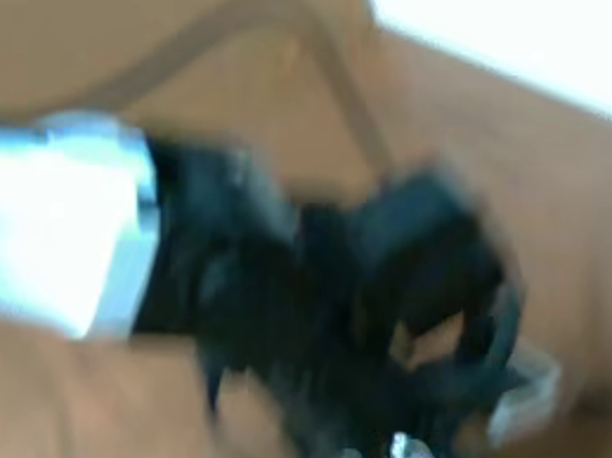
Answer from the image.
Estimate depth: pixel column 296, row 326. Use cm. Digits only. 28.8
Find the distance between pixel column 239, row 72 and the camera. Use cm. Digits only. 99.4
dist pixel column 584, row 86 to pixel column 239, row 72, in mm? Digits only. 435
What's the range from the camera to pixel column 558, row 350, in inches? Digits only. 21.9
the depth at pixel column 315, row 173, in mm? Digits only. 822
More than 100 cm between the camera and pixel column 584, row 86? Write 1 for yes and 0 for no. 0
